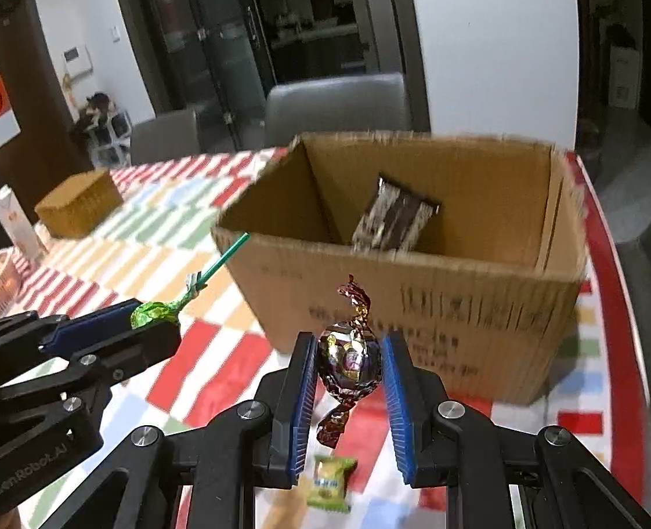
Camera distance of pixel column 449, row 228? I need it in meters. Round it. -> Depth: 0.32 meters.
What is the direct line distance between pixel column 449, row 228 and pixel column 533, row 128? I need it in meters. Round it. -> Roughly 1.15 meters.
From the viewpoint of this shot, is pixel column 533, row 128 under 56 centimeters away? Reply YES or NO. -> NO
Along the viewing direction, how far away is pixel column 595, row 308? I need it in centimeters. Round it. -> About 27 centimeters from the camera.
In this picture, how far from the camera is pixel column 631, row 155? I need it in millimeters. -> Roughly 1631 millimeters from the viewpoint.
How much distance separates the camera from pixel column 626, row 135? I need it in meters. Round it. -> Approximately 1.83 meters.
